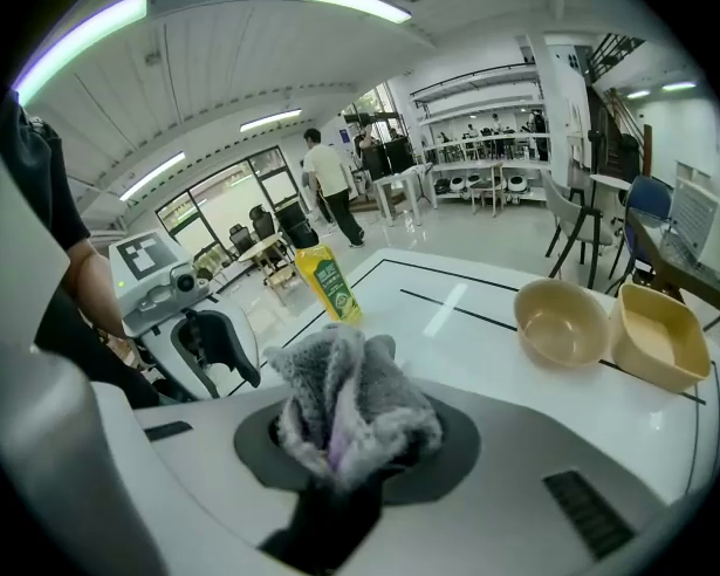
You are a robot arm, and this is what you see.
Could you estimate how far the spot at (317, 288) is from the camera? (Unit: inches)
About 9.6 in.
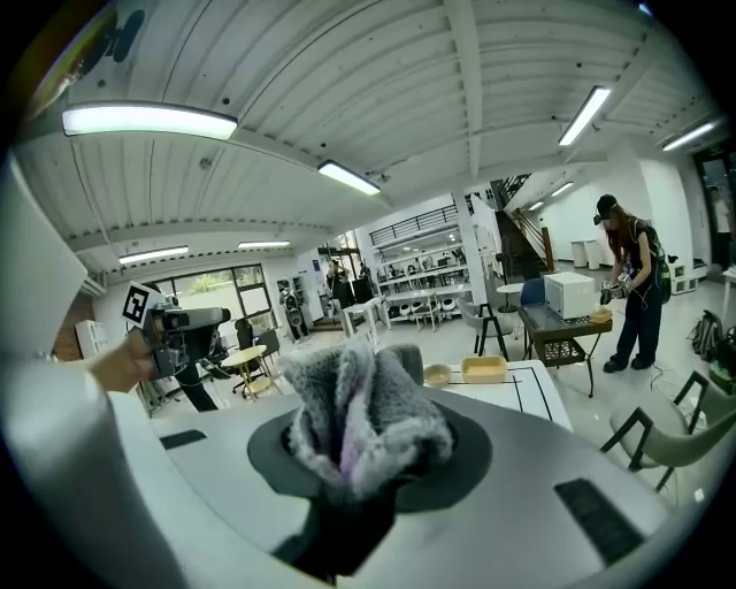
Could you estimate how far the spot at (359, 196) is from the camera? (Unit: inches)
About 132.8 in.
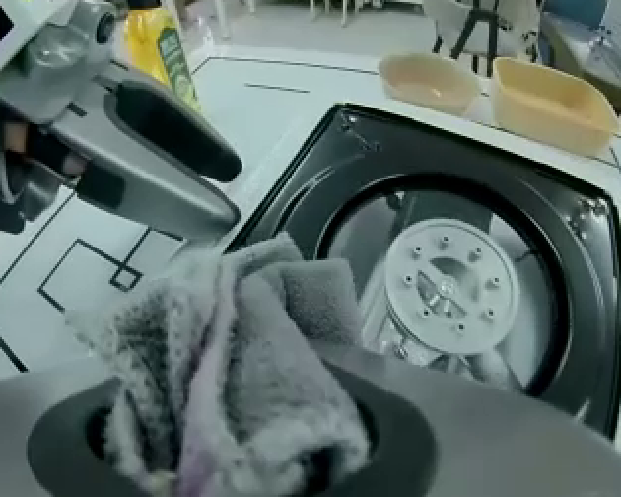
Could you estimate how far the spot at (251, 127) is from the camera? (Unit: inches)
About 13.2 in.
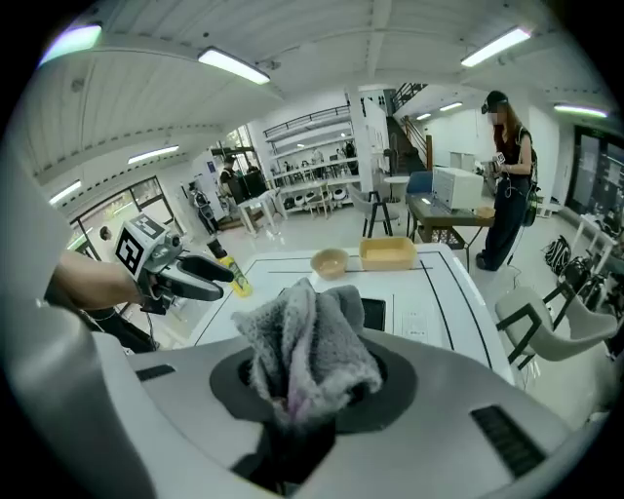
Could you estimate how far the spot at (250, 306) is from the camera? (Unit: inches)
About 16.5 in.
